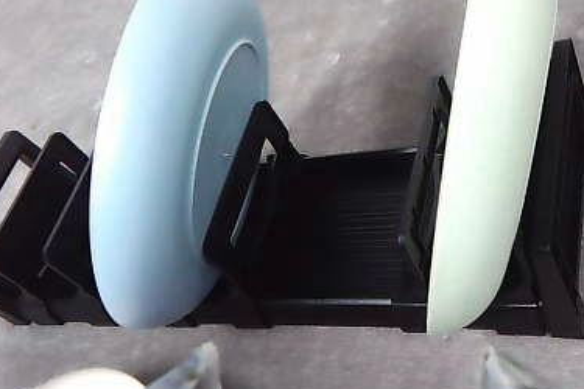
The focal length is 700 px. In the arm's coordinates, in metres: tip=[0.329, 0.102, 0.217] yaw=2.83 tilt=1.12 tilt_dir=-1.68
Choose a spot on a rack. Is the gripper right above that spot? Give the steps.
Rack: at (338, 221)
Going straight down, the gripper lands: below the picture
Error right in the picture ~ -0.083 m
Error up in the picture ~ 0.218 m
Picture right, in the arm's axes = (cos(yaw), sin(yaw)) = (cos(2.83), sin(2.83)) = (-0.952, 0.307)
Picture up, in the arm's axes = (-sin(yaw), cos(yaw)) = (-0.307, -0.952)
Move = error right * picture right + error up * picture up = -0.083 * (-0.952, 0.307) + 0.218 * (-0.307, -0.952) = (0.012, -0.233) m
New position = tip + move = (0.329, 0.102) + (0.012, -0.233) = (0.341, -0.131) m
Length of the move = sqrt(0.012**2 + (-0.233)**2) = 0.233 m
Lined up (within 0.02 m)? 0.233 >= 0.02, so no
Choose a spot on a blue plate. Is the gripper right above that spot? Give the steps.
Blue plate: at (175, 136)
Going straight down, the gripper lands: below the picture
Error right in the picture ~ -0.098 m
Error up in the picture ~ 0.153 m
Picture right, in the arm's axes = (cos(yaw), sin(yaw)) = (cos(2.83), sin(2.83)) = (-0.952, 0.307)
Picture up, in the arm's axes = (-sin(yaw), cos(yaw)) = (-0.307, -0.952)
Move = error right * picture right + error up * picture up = -0.098 * (-0.952, 0.307) + 0.153 * (-0.307, -0.952) = (0.046, -0.176) m
New position = tip + move = (0.329, 0.102) + (0.046, -0.176) = (0.375, -0.074) m
Length of the move = sqrt(0.046**2 + (-0.176)**2) = 0.182 m
Lined up (within 0.02 m)? 0.182 >= 0.02, so no
